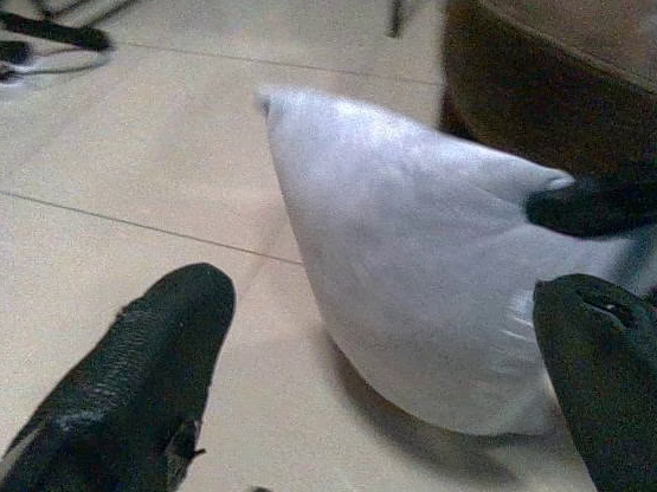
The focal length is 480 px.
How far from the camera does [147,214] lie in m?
0.813

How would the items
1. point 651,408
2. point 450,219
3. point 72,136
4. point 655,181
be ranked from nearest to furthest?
point 651,408, point 655,181, point 450,219, point 72,136

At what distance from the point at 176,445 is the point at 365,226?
0.242m

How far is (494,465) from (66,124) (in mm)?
973

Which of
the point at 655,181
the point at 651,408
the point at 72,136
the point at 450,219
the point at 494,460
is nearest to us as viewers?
the point at 651,408

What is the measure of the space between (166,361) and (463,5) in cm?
54.1

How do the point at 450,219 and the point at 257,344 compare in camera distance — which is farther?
the point at 257,344

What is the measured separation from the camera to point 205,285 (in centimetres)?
9.0

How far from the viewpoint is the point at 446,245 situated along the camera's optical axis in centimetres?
28.9

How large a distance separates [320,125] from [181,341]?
0.269m

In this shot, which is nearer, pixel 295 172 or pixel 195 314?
pixel 195 314

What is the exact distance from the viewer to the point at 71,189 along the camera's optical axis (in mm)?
863

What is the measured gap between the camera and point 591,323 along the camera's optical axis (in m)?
0.081

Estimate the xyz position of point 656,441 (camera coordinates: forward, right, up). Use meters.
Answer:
(0.065, 0.045, -0.027)

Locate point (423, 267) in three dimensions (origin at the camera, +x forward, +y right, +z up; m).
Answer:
(0.301, 0.059, -0.014)

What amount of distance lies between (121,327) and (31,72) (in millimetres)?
1255

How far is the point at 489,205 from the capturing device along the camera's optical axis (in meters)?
0.269

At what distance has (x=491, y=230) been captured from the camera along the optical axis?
0.275 meters

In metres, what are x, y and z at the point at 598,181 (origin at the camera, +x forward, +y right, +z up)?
(0.242, 0.136, 0.033)

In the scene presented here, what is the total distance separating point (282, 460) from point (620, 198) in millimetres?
448

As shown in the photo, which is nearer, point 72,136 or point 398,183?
point 398,183

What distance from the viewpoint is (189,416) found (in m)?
0.078

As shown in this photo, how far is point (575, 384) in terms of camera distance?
0.274 ft
